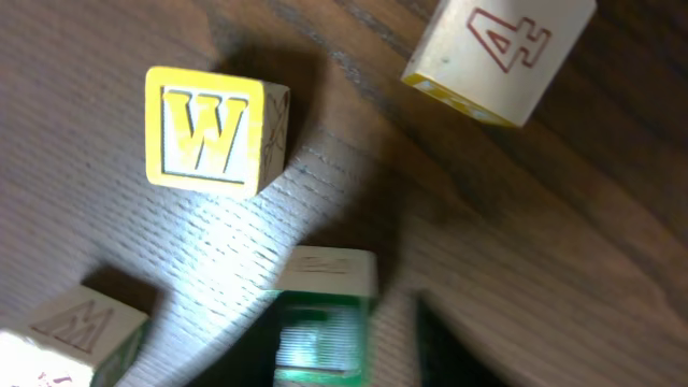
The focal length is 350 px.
To face the block at pixel (x=216, y=113) head-on, the hand should translate 30 millimetres to the left and 53 millimetres up.
For the fingertips to be even with the block at pixel (x=216, y=113), the arm must advance 13 millimetres.
